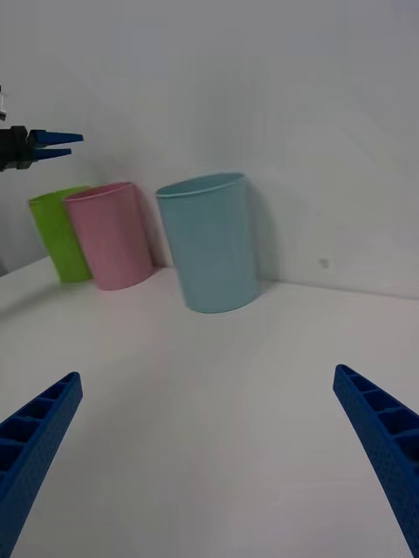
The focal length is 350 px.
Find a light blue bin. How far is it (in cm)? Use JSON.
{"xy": [209, 244], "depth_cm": 53.4}
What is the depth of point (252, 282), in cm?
60.7
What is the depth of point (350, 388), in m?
0.132
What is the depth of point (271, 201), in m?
0.593
